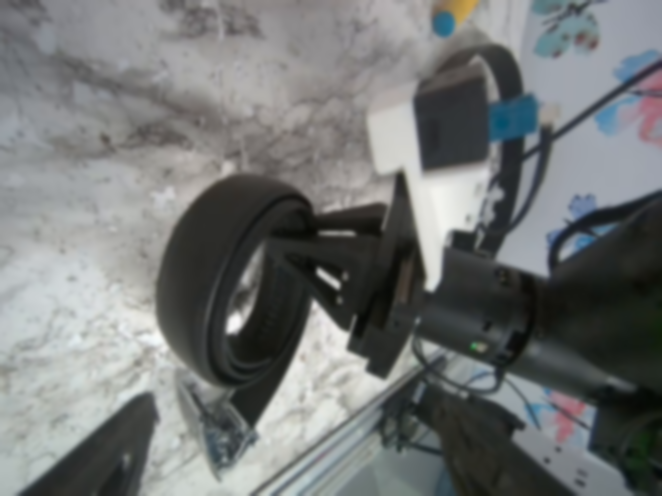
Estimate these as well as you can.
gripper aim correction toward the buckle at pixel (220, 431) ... 0.05 m to the left, 0.13 m down
